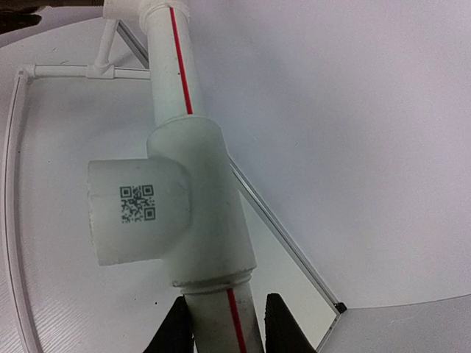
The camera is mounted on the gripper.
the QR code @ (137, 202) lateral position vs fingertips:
30 millimetres to the left
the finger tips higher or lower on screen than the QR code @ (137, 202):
lower
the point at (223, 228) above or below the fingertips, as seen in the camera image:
above
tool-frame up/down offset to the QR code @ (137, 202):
48 millimetres up
